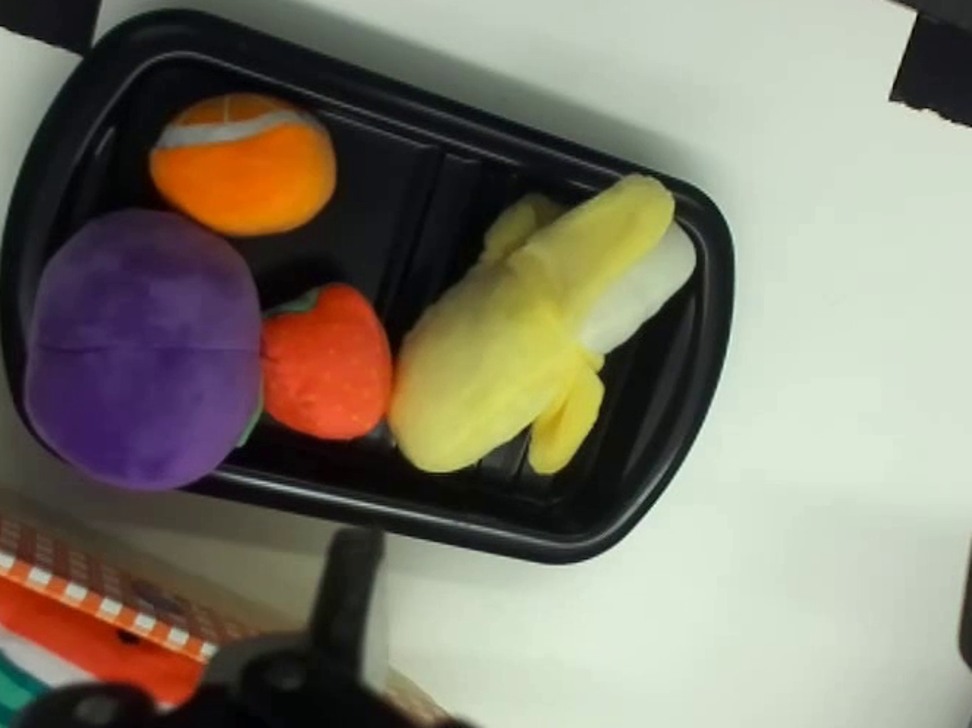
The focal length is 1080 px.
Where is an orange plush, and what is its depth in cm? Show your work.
Pixel: (241, 161)
Endpoints: (148, 164), (334, 164)
Apparent size = 334 - 148 = 186 px
Physical size ≈ 5.7 cm
Depth = focal length * physical size / apparent size = 1080 * 5.7 / 186 = 33.1 cm
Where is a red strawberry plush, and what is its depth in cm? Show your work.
Pixel: (324, 340)
Endpoints: (326, 286), (326, 438)
Apparent size = 438 - 286 = 152 px
Physical size ≈ 5.1 cm
Depth = focal length * physical size / apparent size = 1080 * 5.1 / 152 = 36.2 cm
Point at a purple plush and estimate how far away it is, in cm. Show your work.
Pixel: (142, 388)
Endpoints: (142, 210), (142, 488)
Apparent size = 488 - 210 = 278 px
Physical size ≈ 8.3 cm
Depth = focal length * physical size / apparent size = 1080 * 8.3 / 278 = 32.2 cm
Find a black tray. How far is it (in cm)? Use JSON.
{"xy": [436, 161], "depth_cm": 38.8}
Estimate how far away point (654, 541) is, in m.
0.466
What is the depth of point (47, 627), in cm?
30.7
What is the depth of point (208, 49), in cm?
33.4
